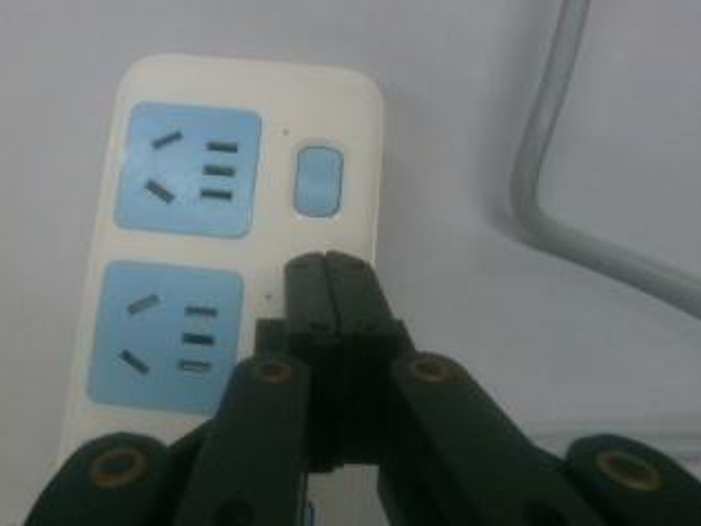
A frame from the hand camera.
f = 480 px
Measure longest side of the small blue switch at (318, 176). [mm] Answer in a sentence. A ruler laid along the small blue switch at (318, 176) would read about 18 millimeters.
